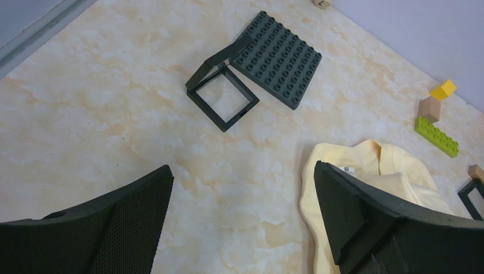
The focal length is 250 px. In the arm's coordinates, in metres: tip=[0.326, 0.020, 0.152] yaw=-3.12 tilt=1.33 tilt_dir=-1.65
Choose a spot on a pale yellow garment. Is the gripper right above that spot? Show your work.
Pale yellow garment: at (394, 180)
Where the gripper would land: (198, 206)
Error right in the image ≈ 0.207 m
Error up in the image ≈ 0.030 m
Image right, in the arm's axes = (cos(yaw), sin(yaw)) = (cos(-3.12), sin(-3.12)) = (-1.000, -0.022)
Image up, in the arm's axes = (-sin(yaw), cos(yaw)) = (0.022, -1.000)
Move = error right × image right + error up × image up = 0.207 × (-1.000, -0.022) + 0.030 × (0.022, -1.000) = (-0.206, -0.035) m
New position = tip + move = (0.326, 0.020) + (-0.206, -0.035) = (0.120, -0.015) m
Length of the move = √((-0.206)² + (-0.035)²) = 0.209 m
Lined up (within 0.02 m)? 0.209 ≥ 0.02, so no
